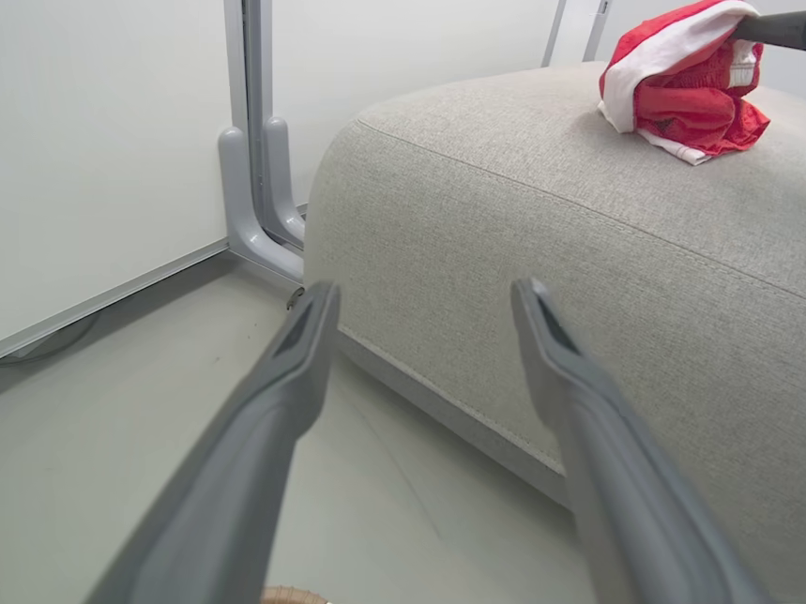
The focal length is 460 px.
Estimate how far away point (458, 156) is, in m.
0.375
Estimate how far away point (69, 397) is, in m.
0.509
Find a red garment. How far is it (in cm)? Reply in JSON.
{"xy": [678, 80], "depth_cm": 33.9}
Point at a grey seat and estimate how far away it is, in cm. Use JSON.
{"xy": [750, 275], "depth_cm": 28.2}
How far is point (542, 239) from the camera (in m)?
0.333
